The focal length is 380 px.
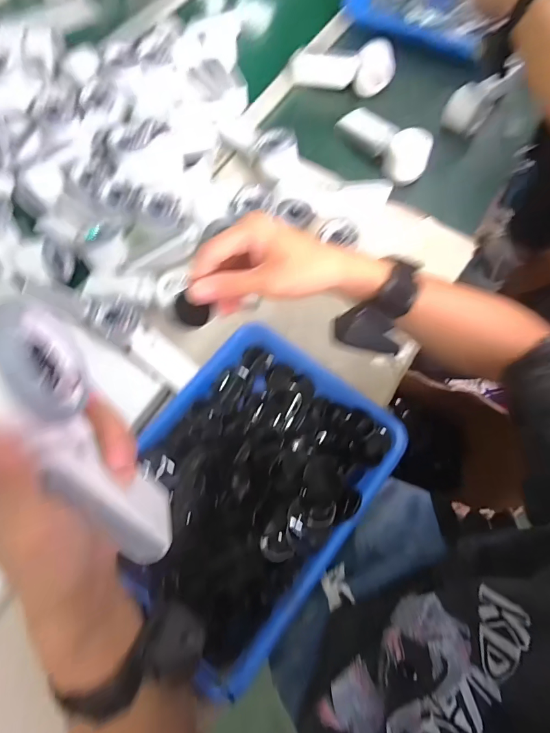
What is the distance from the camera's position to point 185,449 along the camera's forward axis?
1.435 feet

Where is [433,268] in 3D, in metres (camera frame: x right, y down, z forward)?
(0.240, -0.148, 0.571)

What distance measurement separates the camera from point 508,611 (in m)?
0.285

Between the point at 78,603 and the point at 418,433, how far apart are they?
0.956m

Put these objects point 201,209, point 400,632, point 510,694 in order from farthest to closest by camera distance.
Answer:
point 201,209, point 400,632, point 510,694

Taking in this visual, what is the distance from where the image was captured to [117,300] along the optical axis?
0.476 m

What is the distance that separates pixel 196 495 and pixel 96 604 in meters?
0.189

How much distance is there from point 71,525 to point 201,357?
31.2cm

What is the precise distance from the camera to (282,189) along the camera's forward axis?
544 millimetres

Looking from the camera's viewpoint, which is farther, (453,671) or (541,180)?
(541,180)

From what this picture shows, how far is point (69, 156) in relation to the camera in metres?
0.584

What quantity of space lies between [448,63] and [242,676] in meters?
0.904

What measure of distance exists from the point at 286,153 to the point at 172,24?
365 mm

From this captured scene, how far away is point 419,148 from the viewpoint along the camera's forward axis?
569mm

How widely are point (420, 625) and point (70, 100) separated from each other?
2.781 ft

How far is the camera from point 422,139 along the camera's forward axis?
563mm

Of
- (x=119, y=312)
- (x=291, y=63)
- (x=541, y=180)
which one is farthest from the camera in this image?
(x=541, y=180)

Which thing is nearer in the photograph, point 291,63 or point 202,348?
point 202,348

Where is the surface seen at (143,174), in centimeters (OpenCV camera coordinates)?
(-20.4, -29.9, 58.7)

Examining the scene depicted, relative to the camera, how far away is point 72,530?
0.596ft

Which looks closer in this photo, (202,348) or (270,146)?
(202,348)

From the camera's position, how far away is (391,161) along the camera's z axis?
1.923 feet

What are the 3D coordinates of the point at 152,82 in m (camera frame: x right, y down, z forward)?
(-0.212, -0.490, 0.653)
